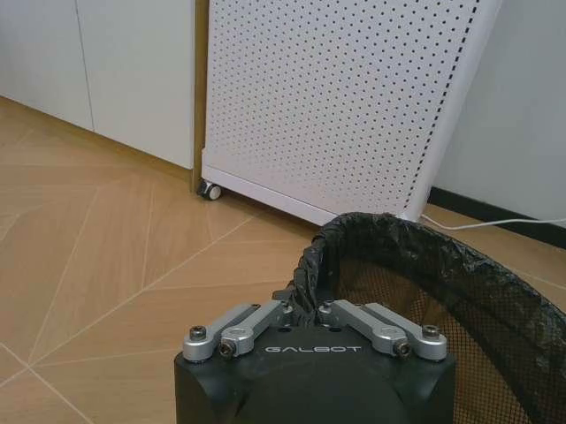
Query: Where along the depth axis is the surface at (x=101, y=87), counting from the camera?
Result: roughly 98.8 cm
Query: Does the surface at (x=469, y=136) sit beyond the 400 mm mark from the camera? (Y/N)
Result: Y
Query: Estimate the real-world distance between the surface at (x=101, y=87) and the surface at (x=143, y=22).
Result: roughly 26.3 cm
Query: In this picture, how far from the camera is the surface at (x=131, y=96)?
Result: roughly 94.6 cm
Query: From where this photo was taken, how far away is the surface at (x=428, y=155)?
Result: roughly 64.4 cm
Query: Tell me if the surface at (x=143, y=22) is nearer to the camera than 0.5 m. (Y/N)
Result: N
